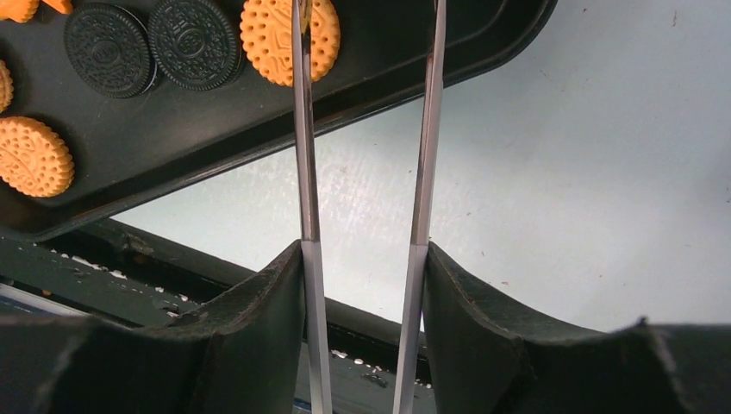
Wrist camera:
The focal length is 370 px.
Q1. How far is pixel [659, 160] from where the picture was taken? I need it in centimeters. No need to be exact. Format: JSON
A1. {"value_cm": 19}

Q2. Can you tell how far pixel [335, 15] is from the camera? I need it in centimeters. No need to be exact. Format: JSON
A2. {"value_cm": 17}

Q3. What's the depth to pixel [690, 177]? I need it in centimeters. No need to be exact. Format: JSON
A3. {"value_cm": 19}

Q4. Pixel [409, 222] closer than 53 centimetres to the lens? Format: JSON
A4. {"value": true}

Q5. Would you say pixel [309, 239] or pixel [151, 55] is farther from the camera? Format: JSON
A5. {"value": "pixel [151, 55]"}

